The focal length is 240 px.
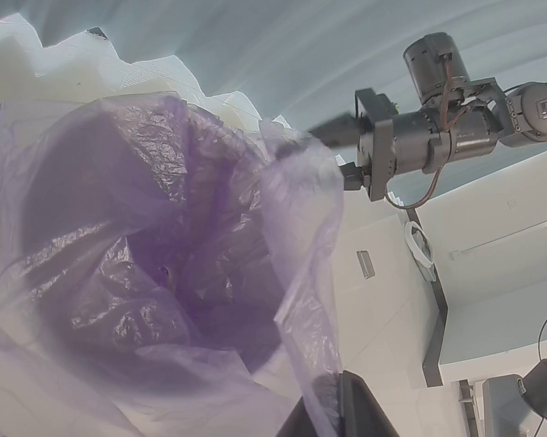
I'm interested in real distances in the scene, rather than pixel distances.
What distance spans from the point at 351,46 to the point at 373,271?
0.850 meters

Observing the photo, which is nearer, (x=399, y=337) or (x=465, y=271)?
(x=399, y=337)

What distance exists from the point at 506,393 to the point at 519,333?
1147mm

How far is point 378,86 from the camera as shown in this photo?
2.172ft

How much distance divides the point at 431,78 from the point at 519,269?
213.2 cm

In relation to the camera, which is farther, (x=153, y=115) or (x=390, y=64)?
(x=390, y=64)

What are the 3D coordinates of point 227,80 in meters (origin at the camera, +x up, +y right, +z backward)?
(0.328, -0.121, -0.555)

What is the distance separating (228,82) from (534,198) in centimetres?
221.1

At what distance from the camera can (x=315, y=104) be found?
0.746m

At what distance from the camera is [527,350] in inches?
23.76

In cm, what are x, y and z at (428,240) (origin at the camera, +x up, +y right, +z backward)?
(-17.2, 134.1, -181.6)

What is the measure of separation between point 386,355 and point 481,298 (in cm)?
149.8

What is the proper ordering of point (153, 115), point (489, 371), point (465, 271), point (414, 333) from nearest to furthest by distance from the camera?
point (153, 115) → point (489, 371) → point (414, 333) → point (465, 271)

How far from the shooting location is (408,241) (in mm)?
1583

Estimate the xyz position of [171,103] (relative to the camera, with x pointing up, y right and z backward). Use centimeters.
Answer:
(8.7, -7.9, -17.5)

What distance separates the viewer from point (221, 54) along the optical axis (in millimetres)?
502

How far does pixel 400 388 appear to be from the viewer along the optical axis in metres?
0.746

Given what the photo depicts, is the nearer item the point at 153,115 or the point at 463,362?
the point at 153,115

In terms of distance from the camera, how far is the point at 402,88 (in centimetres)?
65.0

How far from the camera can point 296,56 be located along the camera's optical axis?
0.582m

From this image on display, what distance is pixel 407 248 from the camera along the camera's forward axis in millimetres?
1584

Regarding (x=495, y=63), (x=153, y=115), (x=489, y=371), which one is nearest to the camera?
(x=153, y=115)

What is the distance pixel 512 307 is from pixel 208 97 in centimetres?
203.2
